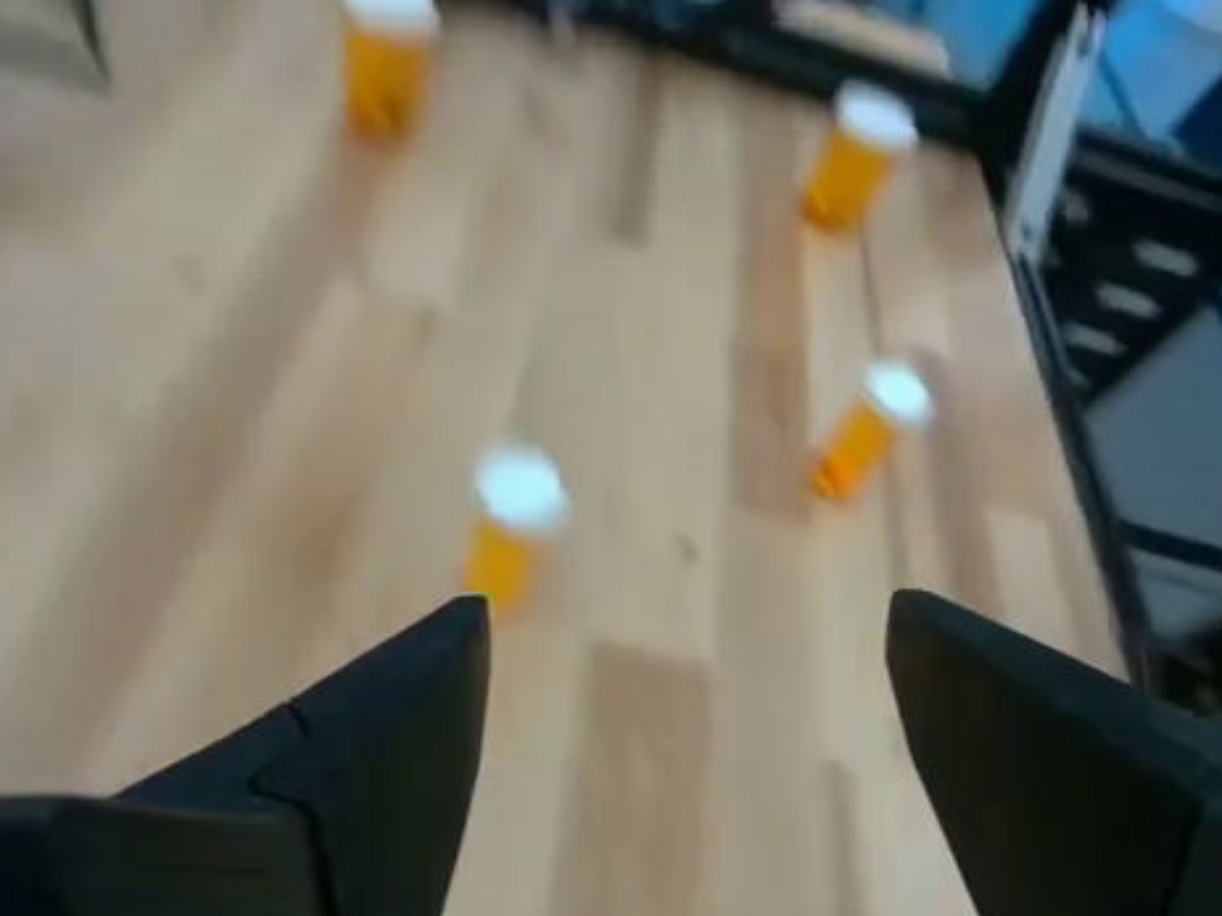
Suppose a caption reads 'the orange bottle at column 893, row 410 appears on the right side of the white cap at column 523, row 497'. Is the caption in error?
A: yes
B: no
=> B
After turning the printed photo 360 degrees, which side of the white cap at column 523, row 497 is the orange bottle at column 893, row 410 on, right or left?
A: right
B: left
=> A
